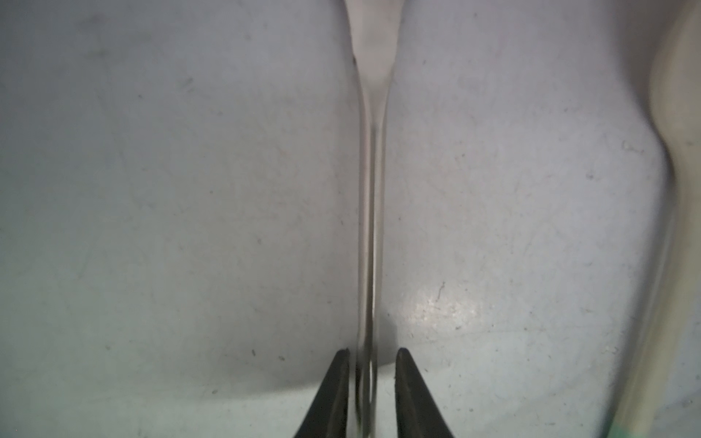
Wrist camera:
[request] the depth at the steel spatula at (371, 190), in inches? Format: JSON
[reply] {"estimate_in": 3.2}
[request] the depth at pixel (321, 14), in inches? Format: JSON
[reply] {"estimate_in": 2.7}
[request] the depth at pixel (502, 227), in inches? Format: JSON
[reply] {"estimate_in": 3.5}
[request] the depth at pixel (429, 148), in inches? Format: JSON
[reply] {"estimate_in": 3.2}
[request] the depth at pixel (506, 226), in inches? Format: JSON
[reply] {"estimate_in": 3.5}
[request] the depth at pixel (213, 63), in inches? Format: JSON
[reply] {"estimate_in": 2.7}
